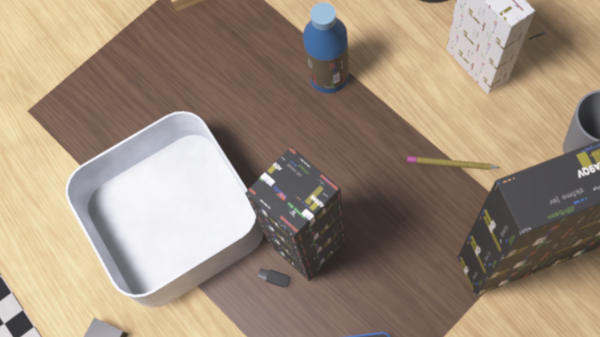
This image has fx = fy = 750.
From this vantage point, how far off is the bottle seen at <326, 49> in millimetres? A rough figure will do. 926
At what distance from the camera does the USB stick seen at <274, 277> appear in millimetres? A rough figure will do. 945
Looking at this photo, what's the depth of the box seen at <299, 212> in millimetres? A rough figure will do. 749
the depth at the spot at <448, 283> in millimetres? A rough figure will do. 931
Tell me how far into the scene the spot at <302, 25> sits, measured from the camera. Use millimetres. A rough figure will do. 1076
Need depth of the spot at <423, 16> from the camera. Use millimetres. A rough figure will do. 1065
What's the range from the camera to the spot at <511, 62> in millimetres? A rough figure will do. 967
